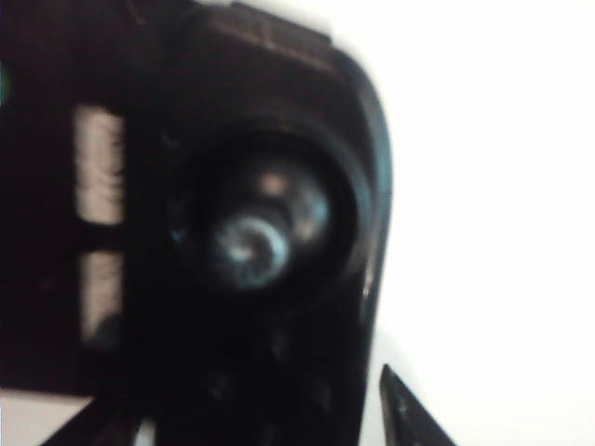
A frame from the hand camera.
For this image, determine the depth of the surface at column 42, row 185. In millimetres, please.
roughly 96 millimetres

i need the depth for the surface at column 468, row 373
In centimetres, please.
roughly 11.9 centimetres

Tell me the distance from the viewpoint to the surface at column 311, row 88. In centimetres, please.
roughly 9.3 centimetres

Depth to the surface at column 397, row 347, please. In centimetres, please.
roughly 11.7 centimetres

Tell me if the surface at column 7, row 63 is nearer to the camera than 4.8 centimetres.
no

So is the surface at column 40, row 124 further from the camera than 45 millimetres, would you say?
yes

